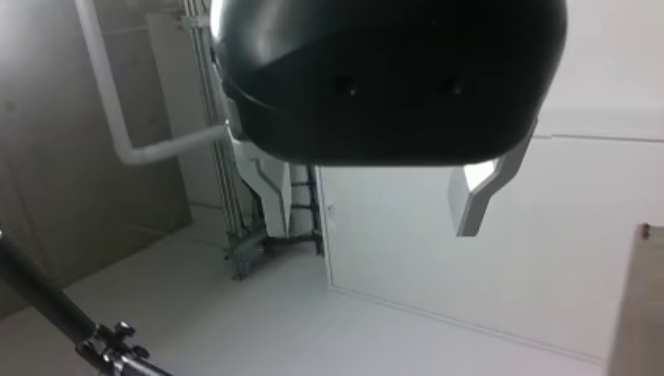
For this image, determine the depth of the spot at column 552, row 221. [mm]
It's about 1327 mm away.

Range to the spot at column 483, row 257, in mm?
Estimated at 1487 mm.

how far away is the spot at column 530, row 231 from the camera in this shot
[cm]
137.2 cm.

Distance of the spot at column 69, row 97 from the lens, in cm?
Maybe 208.3 cm.

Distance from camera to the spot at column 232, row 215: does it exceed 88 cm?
Yep.

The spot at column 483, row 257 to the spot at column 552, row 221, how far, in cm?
They're about 24.5 cm apart.

